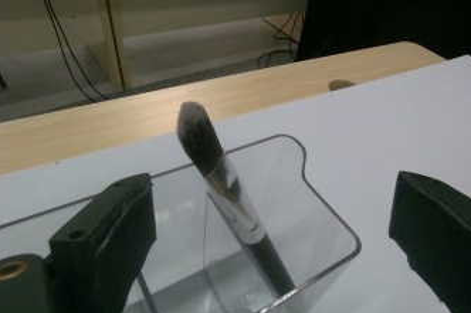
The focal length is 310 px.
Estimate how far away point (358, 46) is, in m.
1.350
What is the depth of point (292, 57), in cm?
182.5
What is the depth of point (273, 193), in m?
0.162
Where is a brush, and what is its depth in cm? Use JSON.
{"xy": [197, 136], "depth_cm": 10.7}
